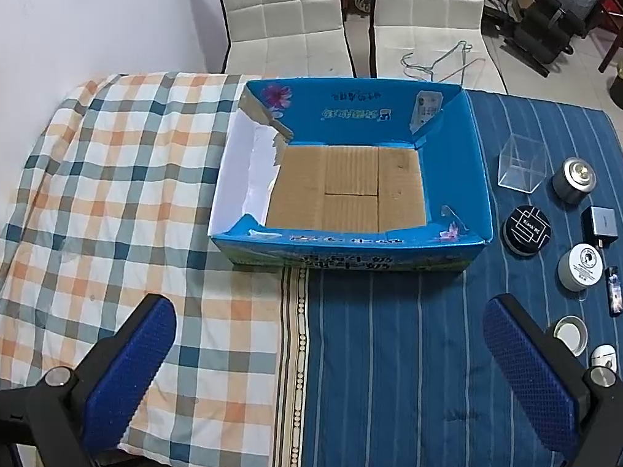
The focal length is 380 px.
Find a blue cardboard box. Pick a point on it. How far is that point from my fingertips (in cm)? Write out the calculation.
Where the fingertips would meet: at (326, 285), depth ≈ 13.1 cm
Blue cardboard box: at (343, 174), depth ≈ 58.9 cm
Forward = object depth - fingertip depth = 58.9 - 13.1 = 45.8 cm
Right of the fingertips ≈ 2.6 cm
Down from the fingertips ≈ -5.4 cm
Straight-line distance = √(forward² + right² + down²) = √(45.8² + 2.6² + (-5.4)²) = 46.2 cm
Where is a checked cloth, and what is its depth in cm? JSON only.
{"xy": [108, 224], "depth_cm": 56.3}
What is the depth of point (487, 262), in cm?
50.9
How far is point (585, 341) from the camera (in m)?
0.42
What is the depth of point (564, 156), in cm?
59.2
